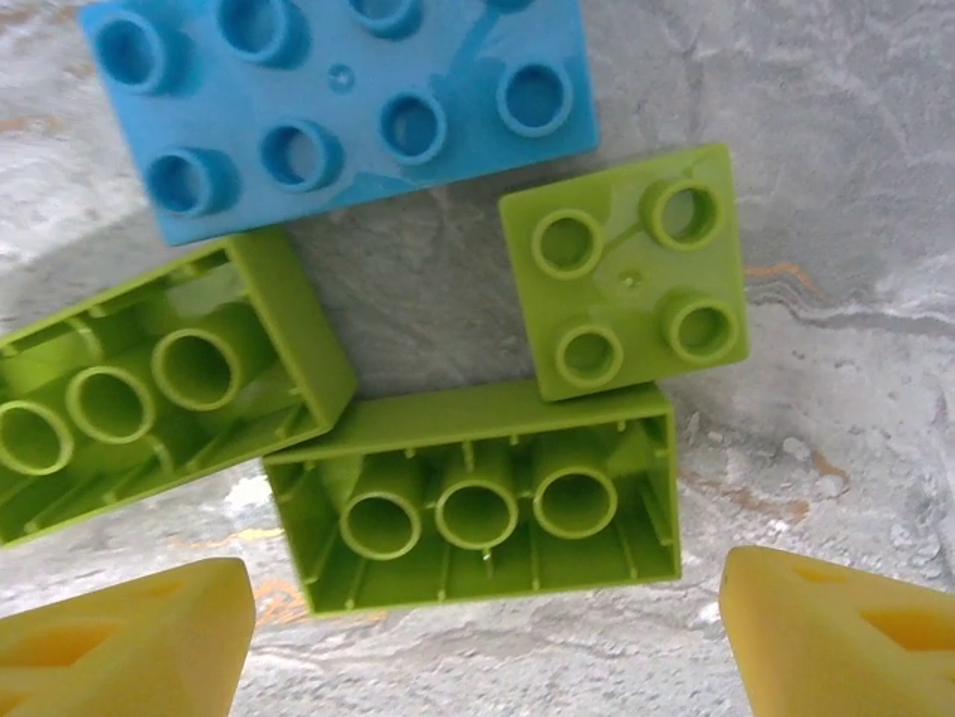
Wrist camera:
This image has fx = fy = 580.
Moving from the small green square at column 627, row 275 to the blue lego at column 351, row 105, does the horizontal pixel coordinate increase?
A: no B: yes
A: no

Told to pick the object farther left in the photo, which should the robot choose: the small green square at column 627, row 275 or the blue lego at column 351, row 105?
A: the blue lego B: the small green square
A: the blue lego

